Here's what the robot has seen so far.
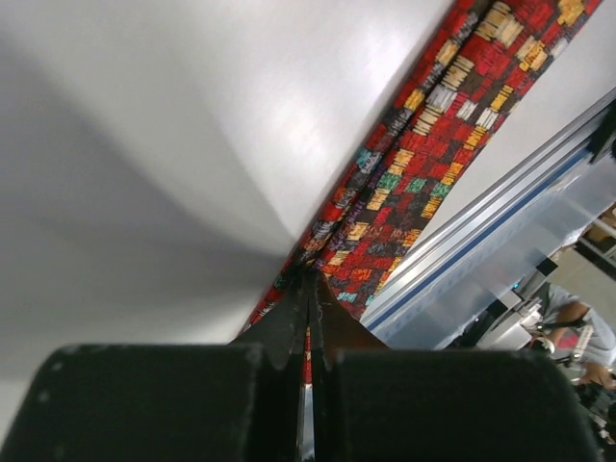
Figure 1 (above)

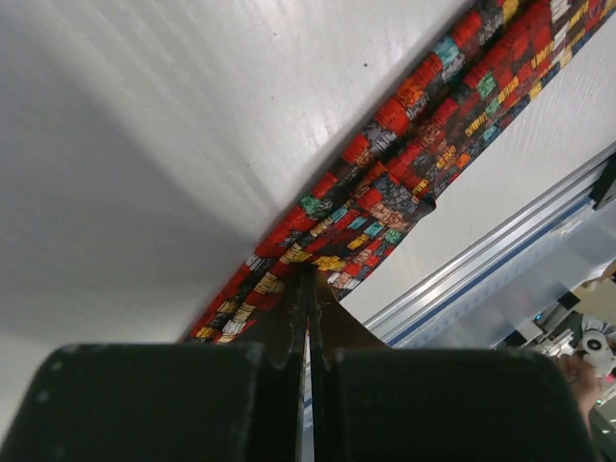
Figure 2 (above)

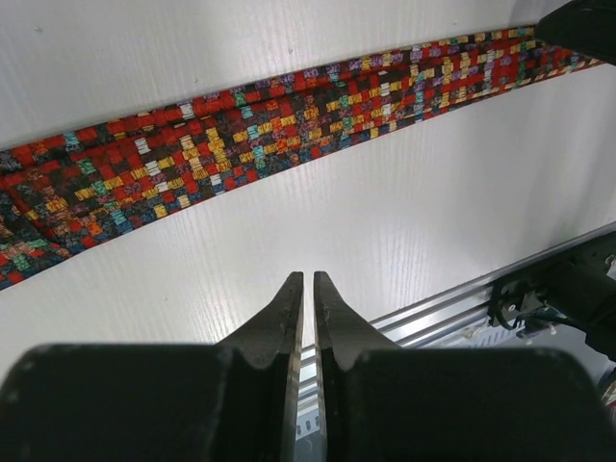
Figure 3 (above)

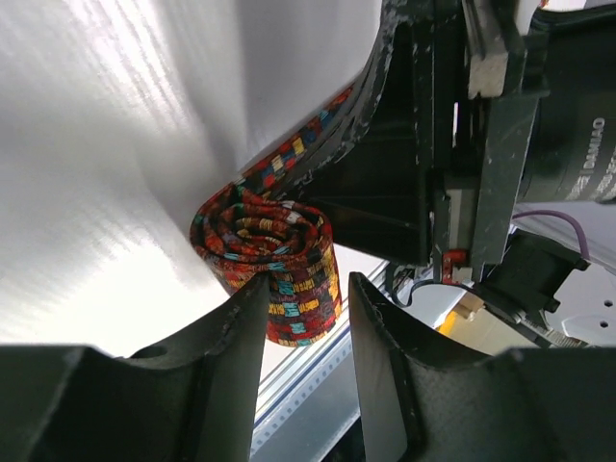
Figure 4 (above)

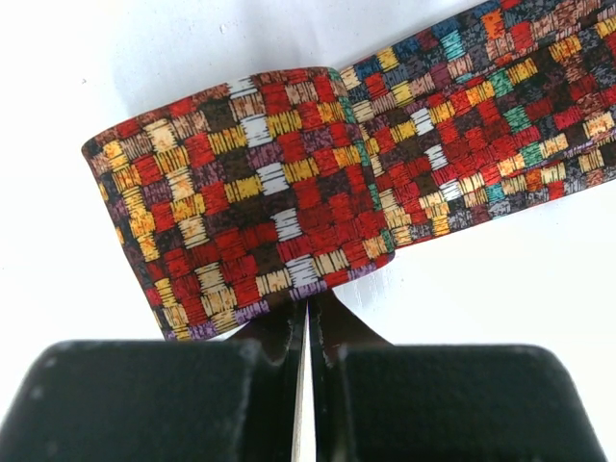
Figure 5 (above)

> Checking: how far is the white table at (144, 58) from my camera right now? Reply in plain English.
Measured from the camera, the white table at (144, 58) is 13.6 cm away.
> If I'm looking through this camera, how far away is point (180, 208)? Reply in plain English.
The depth of point (180, 208) is 9.9 cm.
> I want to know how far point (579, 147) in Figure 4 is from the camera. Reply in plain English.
Point (579, 147) in Figure 4 is at a depth of 10.5 cm.
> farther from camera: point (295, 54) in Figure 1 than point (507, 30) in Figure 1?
no
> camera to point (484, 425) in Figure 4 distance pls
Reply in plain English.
The z-distance from the camera to point (484, 425) in Figure 4 is 4.0 cm.
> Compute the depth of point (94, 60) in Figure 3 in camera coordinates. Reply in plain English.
From the look of it, point (94, 60) in Figure 3 is 17.4 cm from the camera.
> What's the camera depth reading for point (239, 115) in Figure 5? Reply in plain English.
The estimated depth of point (239, 115) in Figure 5 from the camera is 9.7 cm.
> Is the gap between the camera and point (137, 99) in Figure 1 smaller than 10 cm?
yes
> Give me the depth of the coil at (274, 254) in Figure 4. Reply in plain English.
In camera coordinates, the coil at (274, 254) in Figure 4 has a depth of 14.2 cm.
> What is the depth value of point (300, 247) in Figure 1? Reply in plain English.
The scene depth at point (300, 247) in Figure 1 is 12.9 cm.
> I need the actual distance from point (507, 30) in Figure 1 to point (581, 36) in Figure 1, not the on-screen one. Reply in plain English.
The estimated distance from point (581, 36) in Figure 1 to point (507, 30) in Figure 1 is 6.6 cm.
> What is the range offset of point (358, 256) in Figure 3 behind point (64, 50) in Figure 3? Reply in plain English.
Depth-wise, point (358, 256) in Figure 3 exceeds point (64, 50) in Figure 3 by 13.7 cm.
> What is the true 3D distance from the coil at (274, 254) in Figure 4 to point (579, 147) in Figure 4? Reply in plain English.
The vector from the coil at (274, 254) in Figure 4 to point (579, 147) in Figure 4 has a length of 10.2 cm.
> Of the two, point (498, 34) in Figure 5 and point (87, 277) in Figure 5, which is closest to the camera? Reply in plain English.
The nearer to the camera, of point (498, 34) in Figure 5 and point (87, 277) in Figure 5, is point (498, 34) in Figure 5.
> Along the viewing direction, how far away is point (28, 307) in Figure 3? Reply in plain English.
Point (28, 307) in Figure 3 appears at a camera distance of 21.7 cm.
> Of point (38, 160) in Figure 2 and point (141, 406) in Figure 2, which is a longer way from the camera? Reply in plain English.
As for point (38, 160) in Figure 2 and point (141, 406) in Figure 2, the farther away is point (38, 160) in Figure 2.
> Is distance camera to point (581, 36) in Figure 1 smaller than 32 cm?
yes
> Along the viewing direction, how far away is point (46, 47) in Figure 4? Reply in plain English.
Relative to the camera, point (46, 47) in Figure 4 sits at a depth of 10.0 cm.
